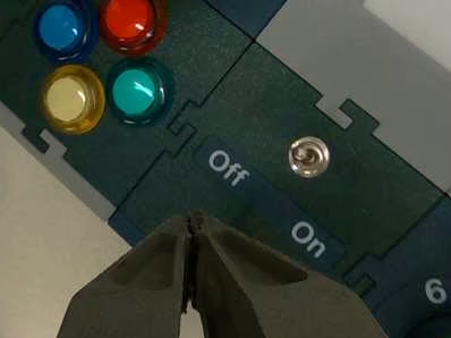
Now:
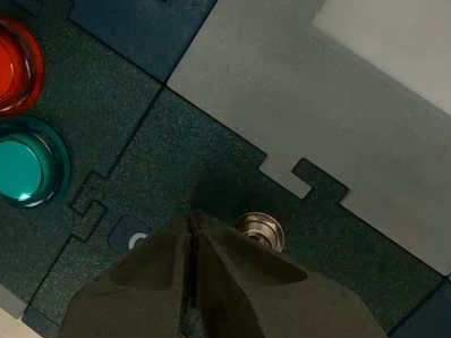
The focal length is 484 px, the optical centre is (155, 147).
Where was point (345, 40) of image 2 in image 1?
[384, 17]
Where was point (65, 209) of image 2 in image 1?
[163, 129]
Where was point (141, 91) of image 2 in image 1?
[236, 44]
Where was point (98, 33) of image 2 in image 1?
[210, 0]
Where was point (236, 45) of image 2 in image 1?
[309, 16]
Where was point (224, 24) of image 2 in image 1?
[302, 1]
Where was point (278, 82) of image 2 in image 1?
[335, 43]
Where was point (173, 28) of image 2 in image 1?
[266, 1]
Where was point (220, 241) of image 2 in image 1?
on the gripper
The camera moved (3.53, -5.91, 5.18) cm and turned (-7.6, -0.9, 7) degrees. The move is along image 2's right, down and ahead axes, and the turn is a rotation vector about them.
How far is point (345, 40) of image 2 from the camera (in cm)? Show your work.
Same point in image 1: (384, 17)
Lens distortion: small
Without the rotation = (384, 17) rotated by (7.6, 0.9, -7) degrees = (383, -86)
Parallax in y = -86 - 40 = -126 px
Pixels from centre = -86 - 147 = -233 px
Depth = (focal length · move down - pixels from centre · move ahead) / parallax = (484 · (-5.91) - (-233) · 5.18) / (-126) = (-2860.44 - (-1206.94)) / (-126) = -1653.5 / (-126) = 13.1 cm
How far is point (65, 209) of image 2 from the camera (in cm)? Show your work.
Same point in image 1: (163, 129)
Lens distortion: small
Without the rotation = (163, 129) rotated by (7.6, 0.9, -7) degrees = (165, 63)
Parallax in y = 63 - 209 = -146 px
Pixels from centre = 63 - 147 = -84 px
Depth = (focal length · move down - pixels from centre · move ahead) / parallax = (484 · (-5.91) - (-84) · 5.18) / (-146) = (-2860.44 - (-435.12)) / (-146) = -2425.32 / (-146) = 16.6 cm
